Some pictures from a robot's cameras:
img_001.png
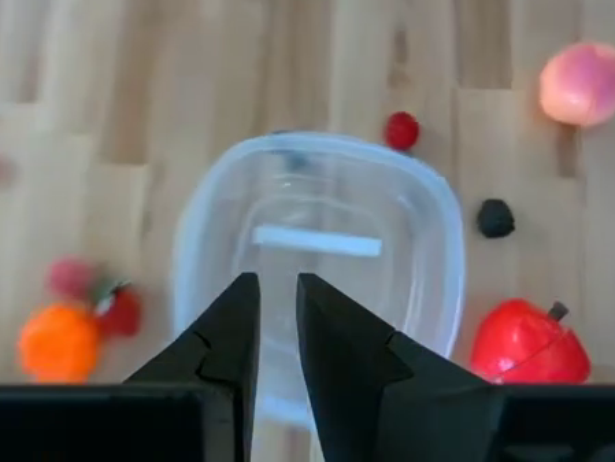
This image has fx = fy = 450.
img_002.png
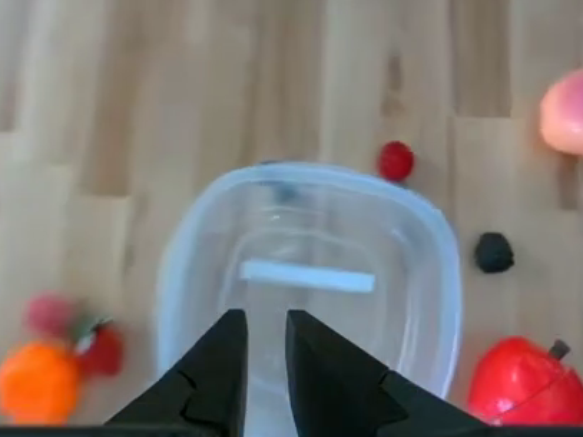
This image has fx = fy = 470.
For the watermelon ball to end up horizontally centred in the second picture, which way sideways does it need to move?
Right.

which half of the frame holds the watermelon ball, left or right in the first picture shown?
Left.

